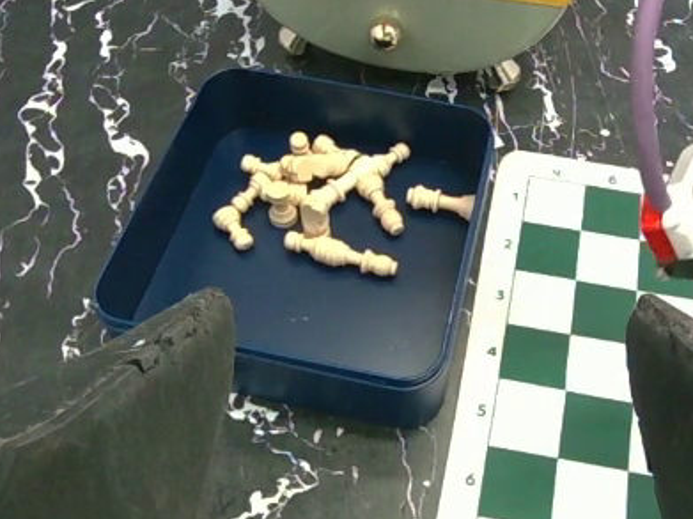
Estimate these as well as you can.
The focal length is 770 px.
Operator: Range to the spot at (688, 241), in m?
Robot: Roughly 0.242 metres.
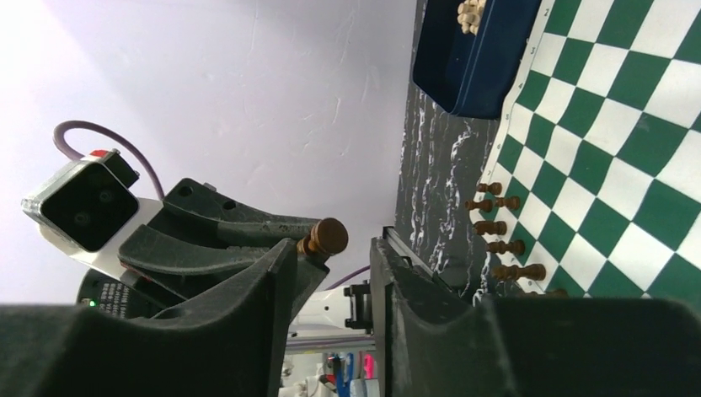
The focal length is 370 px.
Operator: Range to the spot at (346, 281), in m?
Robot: Roughly 0.897 metres.
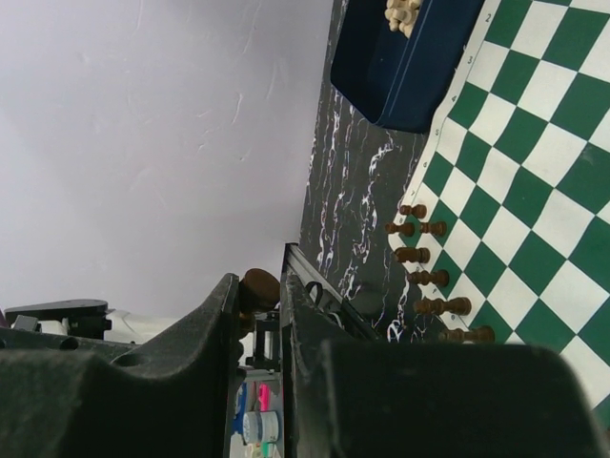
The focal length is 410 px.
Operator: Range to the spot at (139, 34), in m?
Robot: Roughly 0.690 metres.
